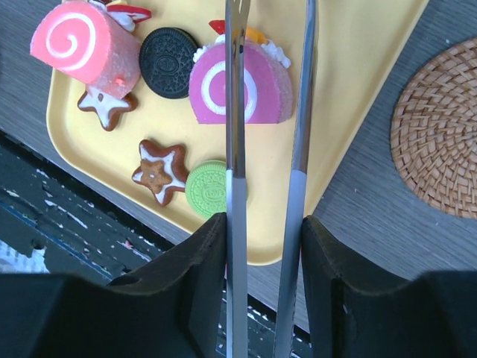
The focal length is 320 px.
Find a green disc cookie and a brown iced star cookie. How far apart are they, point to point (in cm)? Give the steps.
Green disc cookie: pixel (206, 178), depth ≈ 22.9 cm
Brown iced star cookie: pixel (160, 173), depth ≈ 23.4 cm
Difference across the image ≈ 3.5 cm
Depth difference = 23.4 - 22.9 = 0.5 cm
Distance = sqrt(difference across the image^2 + depth difference^2) = sqrt(3.5^2 + 0.5^2) = 3.5 cm
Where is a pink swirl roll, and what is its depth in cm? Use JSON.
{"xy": [83, 44], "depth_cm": 19.5}
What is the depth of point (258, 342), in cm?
28.0
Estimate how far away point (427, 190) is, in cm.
20.1
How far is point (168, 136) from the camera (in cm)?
24.3
